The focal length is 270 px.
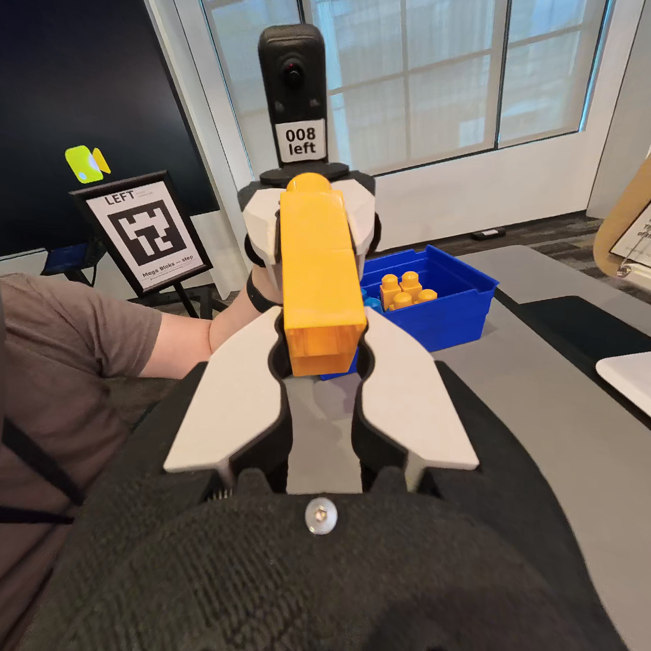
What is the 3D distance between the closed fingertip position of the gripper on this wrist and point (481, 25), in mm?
3263

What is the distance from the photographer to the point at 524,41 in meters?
2.153

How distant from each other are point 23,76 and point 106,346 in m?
1.501

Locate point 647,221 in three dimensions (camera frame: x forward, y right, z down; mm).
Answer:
(273, 321, -104)

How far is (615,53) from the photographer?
7.005ft

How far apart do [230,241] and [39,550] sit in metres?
2.662

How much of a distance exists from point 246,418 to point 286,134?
0.758 ft

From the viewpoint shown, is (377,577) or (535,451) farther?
(535,451)

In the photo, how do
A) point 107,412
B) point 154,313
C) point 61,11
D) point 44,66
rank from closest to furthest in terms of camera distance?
point 107,412
point 154,313
point 61,11
point 44,66

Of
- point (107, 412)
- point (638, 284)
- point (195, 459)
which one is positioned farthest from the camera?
point (107, 412)

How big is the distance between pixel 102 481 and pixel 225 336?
1.269 feet

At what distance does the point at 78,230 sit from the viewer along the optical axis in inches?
54.23

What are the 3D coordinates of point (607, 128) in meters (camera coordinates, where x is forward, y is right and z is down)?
(2.389, 2.463, -1.725)

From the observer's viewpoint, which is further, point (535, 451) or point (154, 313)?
point (154, 313)

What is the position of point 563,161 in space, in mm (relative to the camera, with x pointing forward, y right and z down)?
(2523, 2197, -1511)

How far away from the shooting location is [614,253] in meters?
0.295

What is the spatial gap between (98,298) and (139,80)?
123.9 cm

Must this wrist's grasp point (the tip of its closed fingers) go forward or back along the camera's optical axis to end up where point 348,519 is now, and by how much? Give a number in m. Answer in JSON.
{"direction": "back", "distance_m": 0.095}

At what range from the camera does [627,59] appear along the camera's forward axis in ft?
7.060

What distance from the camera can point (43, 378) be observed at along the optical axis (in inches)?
12.11

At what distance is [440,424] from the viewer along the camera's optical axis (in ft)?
0.235

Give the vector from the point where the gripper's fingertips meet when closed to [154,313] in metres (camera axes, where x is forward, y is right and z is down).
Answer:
(0.279, -0.264, -0.012)

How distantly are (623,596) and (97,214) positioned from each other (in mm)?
1093

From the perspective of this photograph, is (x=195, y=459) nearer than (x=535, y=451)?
Yes

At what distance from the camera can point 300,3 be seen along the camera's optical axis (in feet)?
6.701

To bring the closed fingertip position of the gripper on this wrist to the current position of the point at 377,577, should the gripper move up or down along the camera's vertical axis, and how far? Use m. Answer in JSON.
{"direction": "down", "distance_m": 0.046}

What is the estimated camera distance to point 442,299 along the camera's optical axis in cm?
37.3
